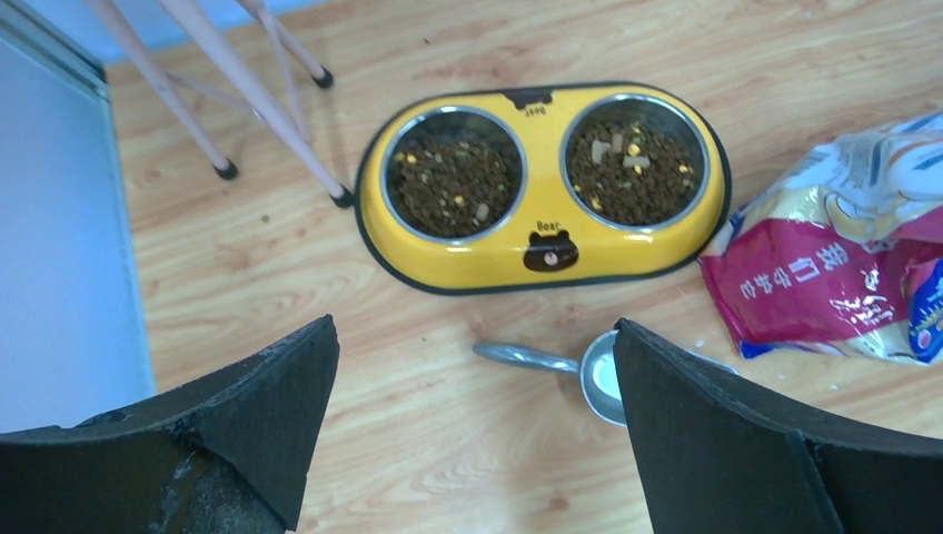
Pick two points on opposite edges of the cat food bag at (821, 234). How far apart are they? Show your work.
Actual size ≈ 16.4 cm
Endpoints: (821, 146), (821, 352)
Size in the image = 352 − 146 = 206 px
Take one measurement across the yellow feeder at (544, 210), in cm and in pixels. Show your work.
Actual size ≈ 19.7 cm
Endpoints: (534, 87), (551, 286)
Size in the image = √((551 − 534)² + (286 − 87)²) = 200 px
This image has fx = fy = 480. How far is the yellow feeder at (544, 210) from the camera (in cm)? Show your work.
Depth = focal length × actual size / size in the image = 480 × 19.7 / 200 = 47.3 cm
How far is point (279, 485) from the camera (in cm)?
10.5
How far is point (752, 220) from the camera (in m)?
0.39
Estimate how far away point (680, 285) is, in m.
0.47
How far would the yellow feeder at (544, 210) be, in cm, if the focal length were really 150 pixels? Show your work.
Depth = focal length × actual size / size in the image = 150 × 19.7 / 200 = 14.8 cm
